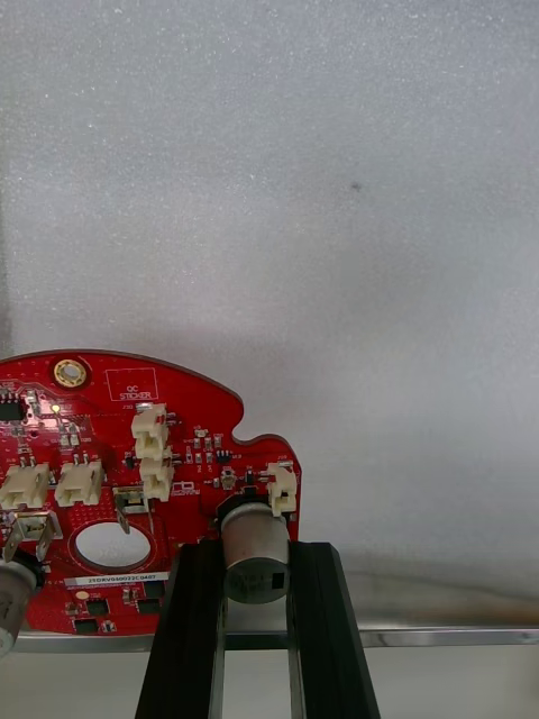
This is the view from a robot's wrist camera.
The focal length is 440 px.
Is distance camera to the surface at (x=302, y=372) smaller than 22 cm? Yes
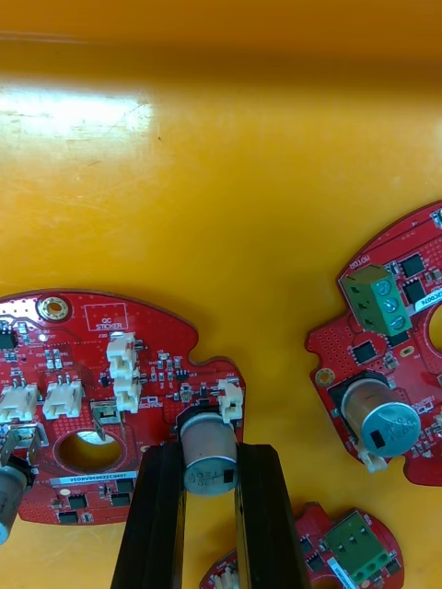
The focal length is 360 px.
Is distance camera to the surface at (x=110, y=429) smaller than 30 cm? Yes
